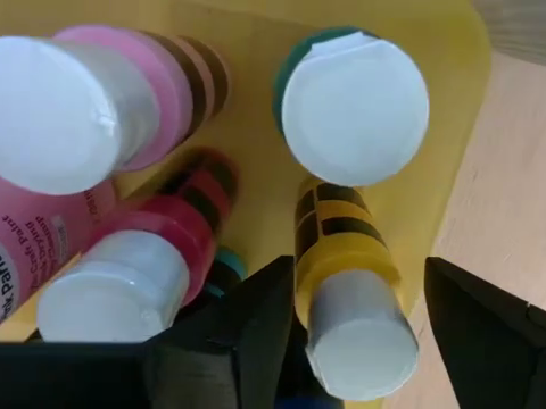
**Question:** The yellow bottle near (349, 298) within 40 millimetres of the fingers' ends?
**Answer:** yes

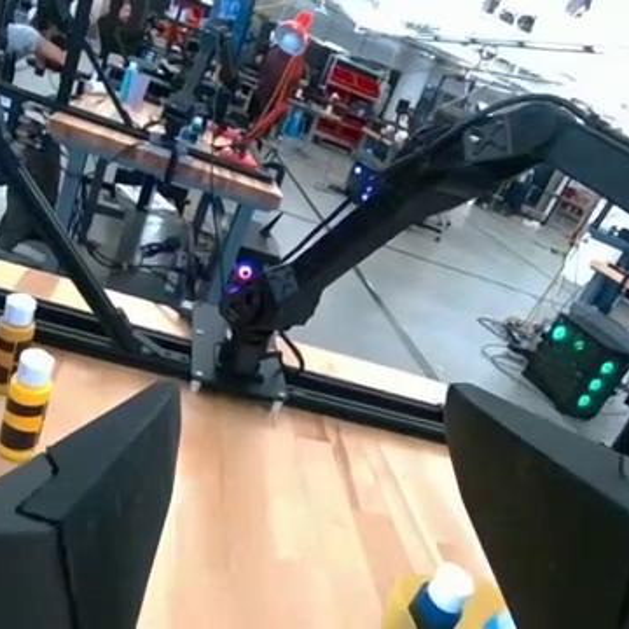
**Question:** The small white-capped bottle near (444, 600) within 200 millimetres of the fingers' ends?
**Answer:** no

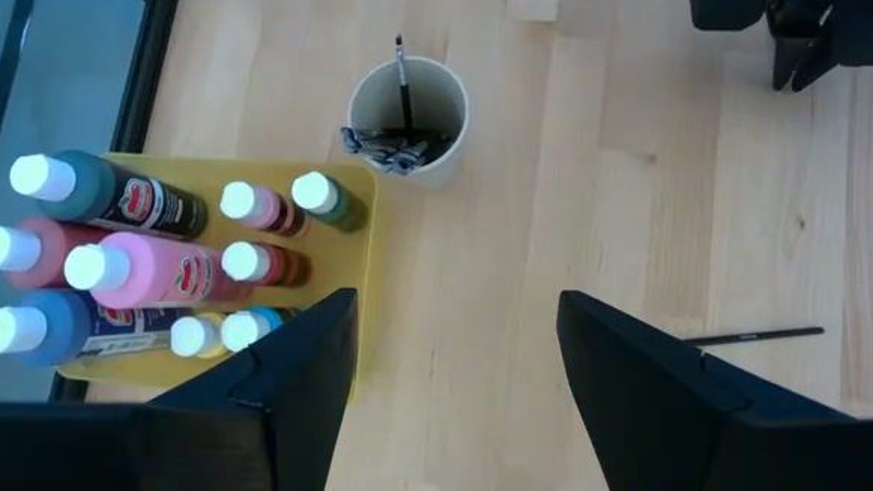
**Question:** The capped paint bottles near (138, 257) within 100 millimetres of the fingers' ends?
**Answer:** no

